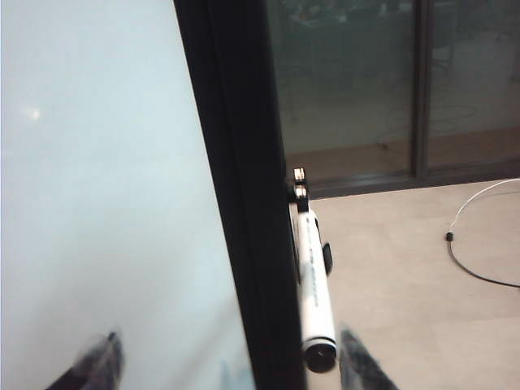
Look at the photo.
If the image is covered over from the top downward, is the small black shelf bracket at (297,193) hidden before the pen at (313,285)?
Yes.

With y growing downward, would a filter keeping objects whose y is greater than the y of the pen at (313,285) keep the small black shelf bracket at (297,193)?
No.

